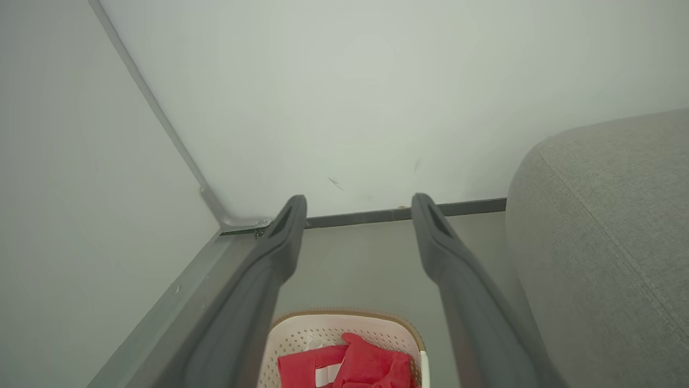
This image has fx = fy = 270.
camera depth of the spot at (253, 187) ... 0.943 m.
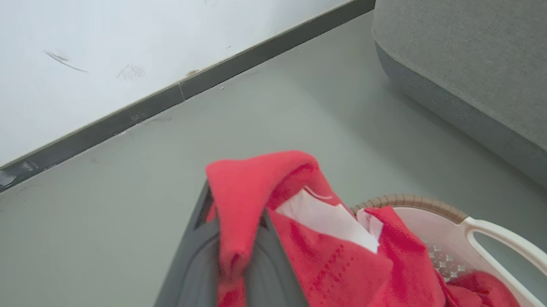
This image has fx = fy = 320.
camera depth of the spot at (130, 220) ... 0.474 m.
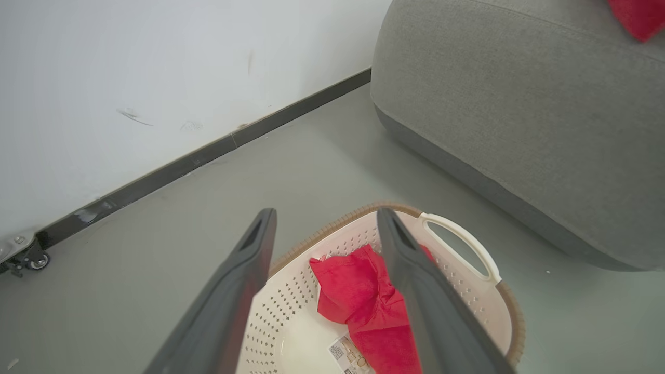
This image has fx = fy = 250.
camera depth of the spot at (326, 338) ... 0.380 m.
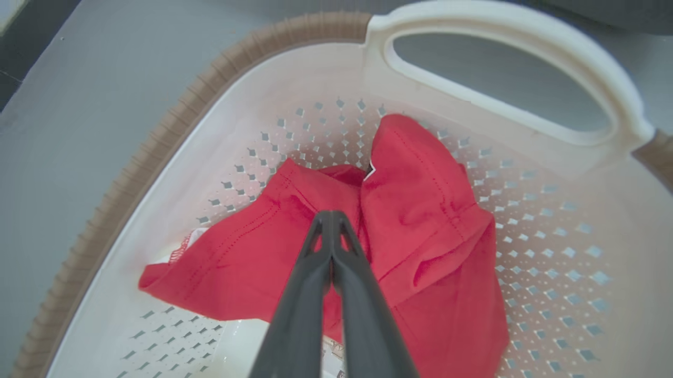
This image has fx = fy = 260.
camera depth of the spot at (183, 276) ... 0.129 m.
